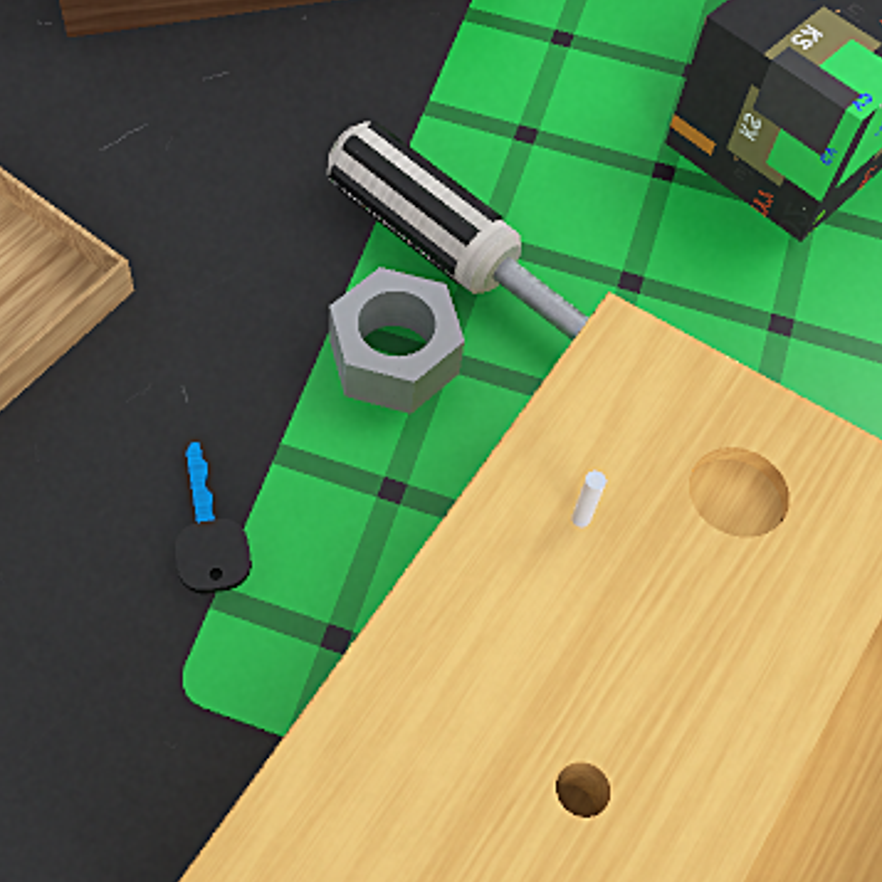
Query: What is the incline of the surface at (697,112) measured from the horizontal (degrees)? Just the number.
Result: 90
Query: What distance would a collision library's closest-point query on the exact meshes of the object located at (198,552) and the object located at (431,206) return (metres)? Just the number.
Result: 0.10
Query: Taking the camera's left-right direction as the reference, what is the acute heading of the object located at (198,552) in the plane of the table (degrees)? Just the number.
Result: 77
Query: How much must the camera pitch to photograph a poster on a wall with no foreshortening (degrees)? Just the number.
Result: 61
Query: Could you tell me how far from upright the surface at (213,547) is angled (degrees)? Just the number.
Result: 90
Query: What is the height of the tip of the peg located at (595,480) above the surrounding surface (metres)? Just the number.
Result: 0.02
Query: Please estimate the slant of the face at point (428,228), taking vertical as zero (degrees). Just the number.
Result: 37
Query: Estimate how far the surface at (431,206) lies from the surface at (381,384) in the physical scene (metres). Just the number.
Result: 0.06
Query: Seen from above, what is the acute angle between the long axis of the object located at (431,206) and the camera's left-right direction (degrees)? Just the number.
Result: 43
